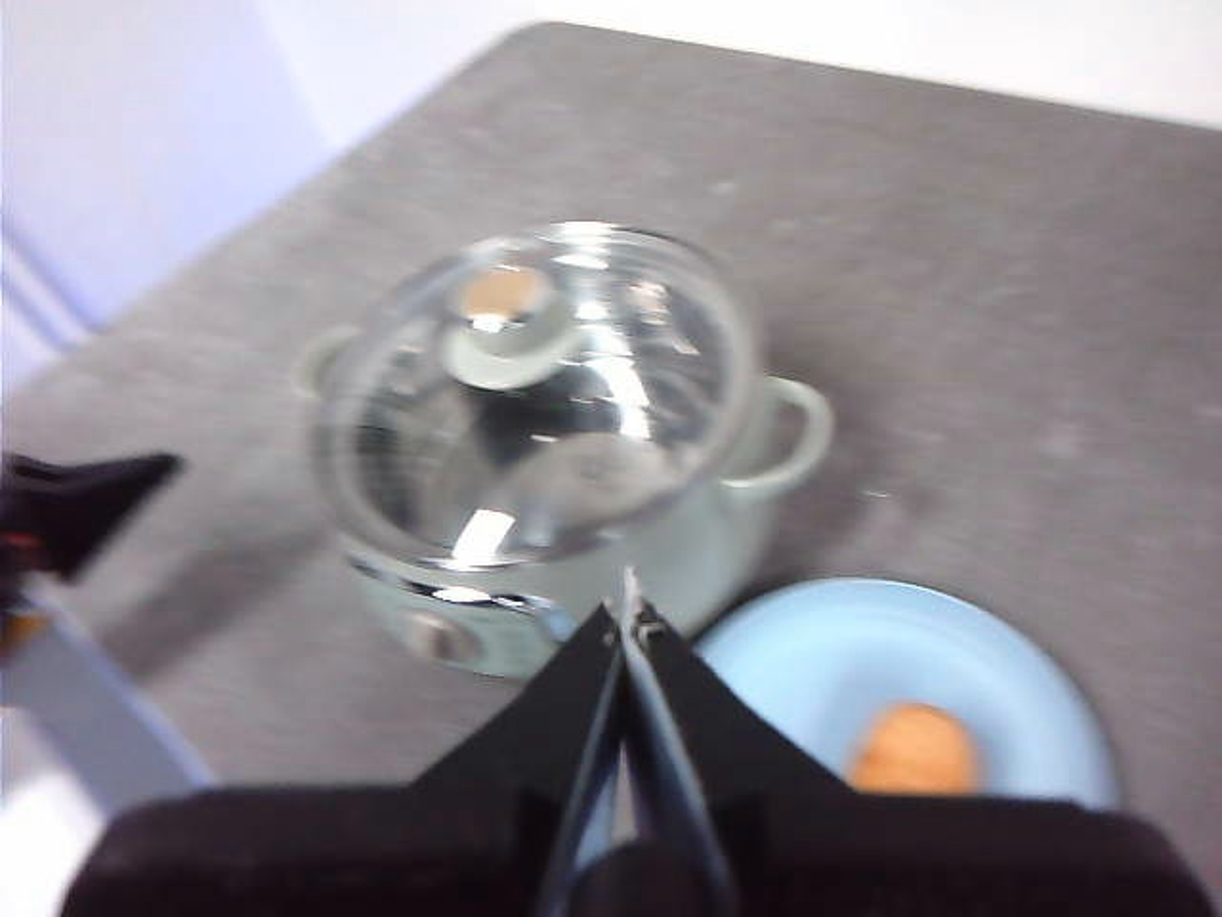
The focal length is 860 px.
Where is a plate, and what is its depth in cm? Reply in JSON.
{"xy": [821, 660], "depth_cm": 45.5}
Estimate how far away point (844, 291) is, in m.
0.632
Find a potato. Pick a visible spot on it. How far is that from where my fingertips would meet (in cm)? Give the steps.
Where the fingertips would meet: pixel (625, 622), depth: about 13.4 cm
Potato: pixel (915, 747), depth: about 37.0 cm
Ahead = object depth - fingertip depth = 37.0 - 13.4 = 23.6 cm
Right of the fingertips: about 12.4 cm
Down from the fingertips: about 9.9 cm
Distance = sqrt(ahead^2 + right^2 + down^2) = sqrt(23.6^2 + 12.4^2 + 9.9^2) = 28.4 cm
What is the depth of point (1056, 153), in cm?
67.6
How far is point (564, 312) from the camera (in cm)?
42.1
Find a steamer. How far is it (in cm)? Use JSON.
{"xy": [556, 461], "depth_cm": 55.8}
